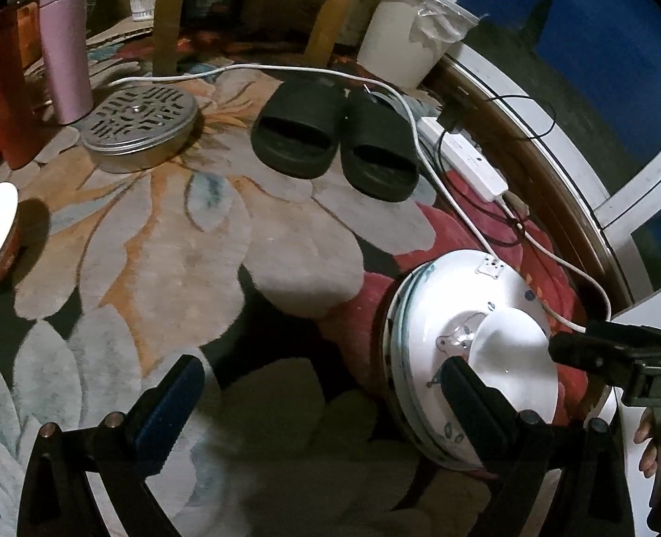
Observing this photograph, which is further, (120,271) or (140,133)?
(140,133)

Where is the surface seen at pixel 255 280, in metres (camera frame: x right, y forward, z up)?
(-0.059, 0.221, -0.010)

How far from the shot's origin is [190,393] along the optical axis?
9.2cm

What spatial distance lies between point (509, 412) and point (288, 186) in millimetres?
265

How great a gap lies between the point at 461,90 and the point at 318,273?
398 mm

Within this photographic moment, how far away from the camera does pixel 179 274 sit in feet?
0.662

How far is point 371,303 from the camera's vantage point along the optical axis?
0.247m

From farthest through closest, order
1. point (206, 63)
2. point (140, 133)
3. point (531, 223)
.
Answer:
point (531, 223) > point (206, 63) > point (140, 133)

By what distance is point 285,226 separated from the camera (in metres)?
0.255

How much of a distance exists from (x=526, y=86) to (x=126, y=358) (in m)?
0.781

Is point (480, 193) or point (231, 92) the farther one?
point (480, 193)

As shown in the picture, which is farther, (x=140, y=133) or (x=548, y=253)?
(x=548, y=253)

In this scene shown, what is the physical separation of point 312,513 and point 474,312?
22.0 cm

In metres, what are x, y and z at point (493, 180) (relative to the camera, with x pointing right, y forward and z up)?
(0.271, 0.403, 0.148)

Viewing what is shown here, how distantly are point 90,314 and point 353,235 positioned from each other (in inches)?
9.69

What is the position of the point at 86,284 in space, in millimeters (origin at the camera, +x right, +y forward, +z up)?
(-197, 167, -11)

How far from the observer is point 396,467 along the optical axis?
18.3 cm

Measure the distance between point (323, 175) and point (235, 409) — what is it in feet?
0.804

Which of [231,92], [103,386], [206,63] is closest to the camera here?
[103,386]

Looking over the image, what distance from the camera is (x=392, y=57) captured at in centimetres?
47.3

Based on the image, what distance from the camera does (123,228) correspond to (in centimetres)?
20.0

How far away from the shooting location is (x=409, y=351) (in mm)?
176

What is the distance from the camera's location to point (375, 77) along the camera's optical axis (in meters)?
0.515
